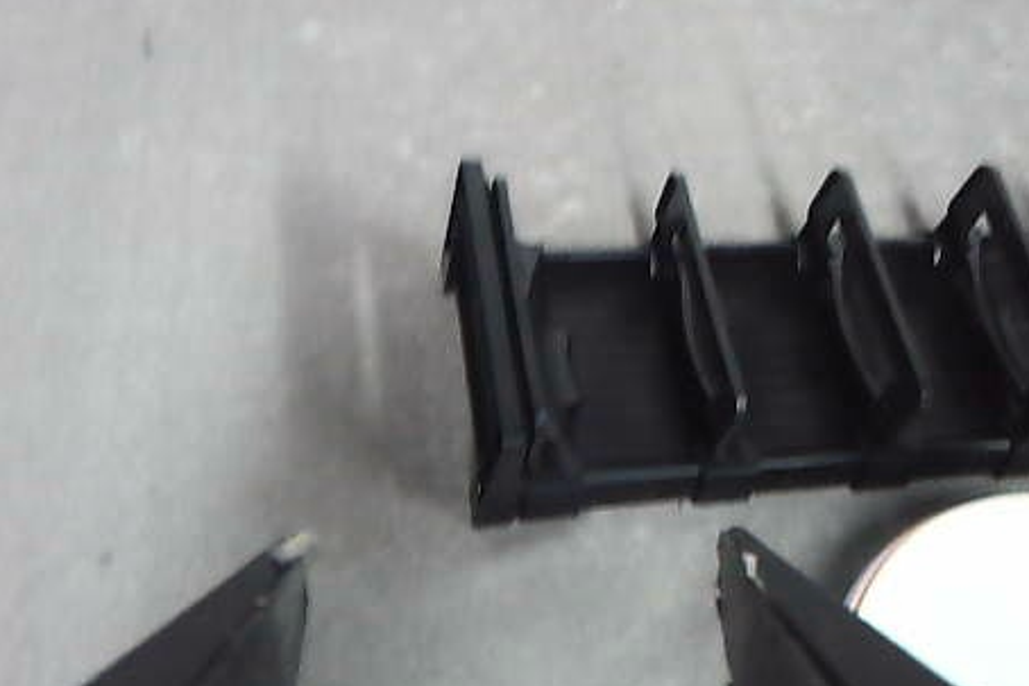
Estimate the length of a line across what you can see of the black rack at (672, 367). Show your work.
True size ≈ 12.7 cm
Edge pixels: (834, 173), (834, 483)
Apparent size = 483 − 173 = 310 px
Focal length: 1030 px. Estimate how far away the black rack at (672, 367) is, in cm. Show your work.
Distance = focal length × true size ÷ apparent size = 1030 × 12.7 ÷ 310 = 42.2 cm
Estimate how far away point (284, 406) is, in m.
0.417
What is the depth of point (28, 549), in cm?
37.4
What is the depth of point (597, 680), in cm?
37.9
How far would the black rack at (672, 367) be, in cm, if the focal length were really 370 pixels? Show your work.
Distance = focal length × true size ÷ apparent size = 370 × 12.7 ÷ 310 = 15.2 cm
